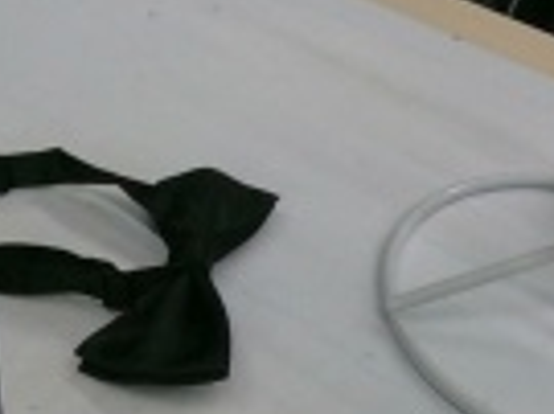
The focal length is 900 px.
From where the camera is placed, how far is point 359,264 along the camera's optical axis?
312 mm

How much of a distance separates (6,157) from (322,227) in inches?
4.59

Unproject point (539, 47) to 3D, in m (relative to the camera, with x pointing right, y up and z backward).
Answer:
(0.130, 0.078, -0.453)

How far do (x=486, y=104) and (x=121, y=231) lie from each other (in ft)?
0.58

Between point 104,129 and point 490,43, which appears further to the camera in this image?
point 490,43

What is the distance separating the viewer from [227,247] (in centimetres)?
30.5

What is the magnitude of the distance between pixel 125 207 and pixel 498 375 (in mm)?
144

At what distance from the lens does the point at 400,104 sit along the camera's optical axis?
391mm

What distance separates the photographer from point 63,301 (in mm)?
287

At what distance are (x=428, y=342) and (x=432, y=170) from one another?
93mm

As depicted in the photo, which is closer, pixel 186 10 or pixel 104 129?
pixel 104 129

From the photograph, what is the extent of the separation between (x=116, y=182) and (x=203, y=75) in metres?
0.10

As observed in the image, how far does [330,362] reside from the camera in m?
0.28

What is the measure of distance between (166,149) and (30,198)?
58mm

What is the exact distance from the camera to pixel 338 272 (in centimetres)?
30.8

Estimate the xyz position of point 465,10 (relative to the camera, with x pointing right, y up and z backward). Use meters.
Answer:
(0.097, 0.100, -0.471)

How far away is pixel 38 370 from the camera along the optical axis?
265 millimetres

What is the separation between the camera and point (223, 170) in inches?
13.66

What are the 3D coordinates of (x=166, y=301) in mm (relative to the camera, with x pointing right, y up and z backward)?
(-34, -29, -270)

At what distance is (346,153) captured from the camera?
362 millimetres
